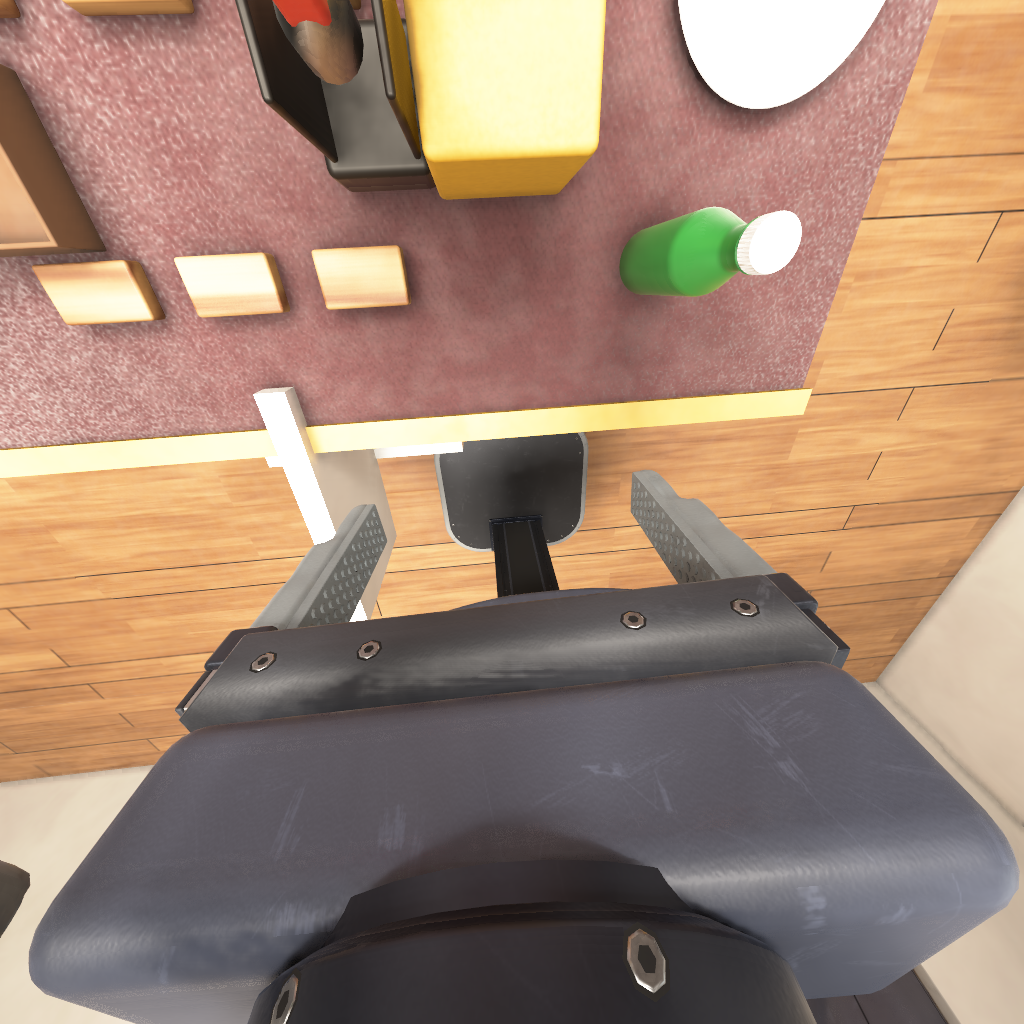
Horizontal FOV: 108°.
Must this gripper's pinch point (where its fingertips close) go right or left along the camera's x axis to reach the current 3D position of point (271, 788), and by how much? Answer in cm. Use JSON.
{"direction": "left", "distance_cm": 3.0}

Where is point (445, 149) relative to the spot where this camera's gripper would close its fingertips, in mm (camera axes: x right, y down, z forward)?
(-48, -277, 121)

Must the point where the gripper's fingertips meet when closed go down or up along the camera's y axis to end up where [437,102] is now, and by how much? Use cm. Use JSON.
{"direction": "up", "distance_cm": 29.8}

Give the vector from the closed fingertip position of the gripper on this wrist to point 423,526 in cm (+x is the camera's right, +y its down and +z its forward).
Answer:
(-36.3, 6.2, 136.3)

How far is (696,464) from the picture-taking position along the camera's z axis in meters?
1.486

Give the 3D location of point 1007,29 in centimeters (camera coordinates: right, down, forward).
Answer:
(123.6, -120.3, 92.1)

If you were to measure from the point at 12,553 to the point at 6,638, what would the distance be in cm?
55.3

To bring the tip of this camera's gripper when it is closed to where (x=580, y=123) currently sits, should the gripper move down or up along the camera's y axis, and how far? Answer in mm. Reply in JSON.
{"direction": "up", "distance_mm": 296}

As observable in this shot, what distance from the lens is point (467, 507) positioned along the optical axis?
1208 mm

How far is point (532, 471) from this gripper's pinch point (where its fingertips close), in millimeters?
1007

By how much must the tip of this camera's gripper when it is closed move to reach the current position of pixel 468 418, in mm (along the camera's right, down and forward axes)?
(-61, -136, 382)

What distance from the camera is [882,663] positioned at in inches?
92.52

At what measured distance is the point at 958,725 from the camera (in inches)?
79.41

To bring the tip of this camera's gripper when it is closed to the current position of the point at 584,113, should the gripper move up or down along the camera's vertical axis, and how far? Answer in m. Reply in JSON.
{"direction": "up", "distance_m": 0.300}

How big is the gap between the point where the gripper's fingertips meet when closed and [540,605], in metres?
0.091

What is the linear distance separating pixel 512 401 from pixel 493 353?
0.071 m

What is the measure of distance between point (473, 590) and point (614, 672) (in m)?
1.718

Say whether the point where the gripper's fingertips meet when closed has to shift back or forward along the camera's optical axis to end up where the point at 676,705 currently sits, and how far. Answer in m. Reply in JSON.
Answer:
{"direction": "back", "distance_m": 0.110}

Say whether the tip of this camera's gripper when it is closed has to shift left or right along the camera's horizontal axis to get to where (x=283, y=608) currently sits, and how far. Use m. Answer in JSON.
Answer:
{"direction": "left", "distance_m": 0.061}

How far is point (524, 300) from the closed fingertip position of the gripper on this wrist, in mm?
419
